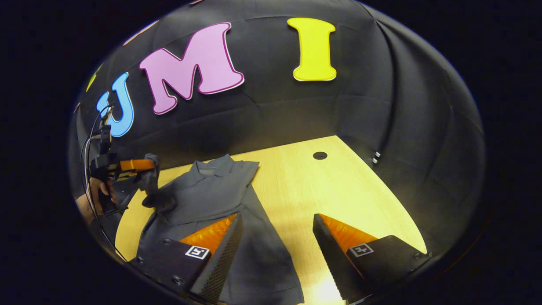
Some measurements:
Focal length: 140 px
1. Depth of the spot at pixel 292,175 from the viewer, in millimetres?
464 millimetres
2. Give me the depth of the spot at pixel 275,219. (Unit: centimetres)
31.7 centimetres
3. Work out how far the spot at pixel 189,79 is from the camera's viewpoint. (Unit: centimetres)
34.5 centimetres
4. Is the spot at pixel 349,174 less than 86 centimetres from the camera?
Yes
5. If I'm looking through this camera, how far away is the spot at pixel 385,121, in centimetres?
52.2 centimetres
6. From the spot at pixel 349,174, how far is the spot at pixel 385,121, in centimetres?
43.8 centimetres
